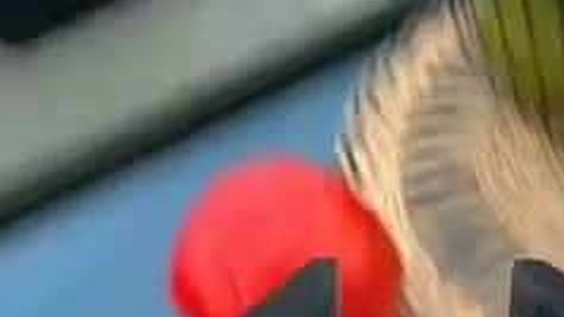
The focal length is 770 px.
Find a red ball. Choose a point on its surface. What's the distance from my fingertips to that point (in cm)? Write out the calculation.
Where the fingertips would meet: pixel (420, 305), depth ≈ 11.0 cm
Red ball: pixel (279, 239), depth ≈ 24.3 cm
Ahead = object depth - fingertip depth = 24.3 - 11.0 = 13.3 cm
Right of the fingertips ≈ -3.2 cm
Down from the fingertips ≈ 0.3 cm
Total distance = sqrt(ahead^2 + right^2 + down^2) = sqrt(13.3^2 + (-3.2)^2 + 0.3^2) = 13.7 cm
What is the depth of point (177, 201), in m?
0.371
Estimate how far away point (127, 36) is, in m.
2.199
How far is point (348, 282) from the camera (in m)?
0.243
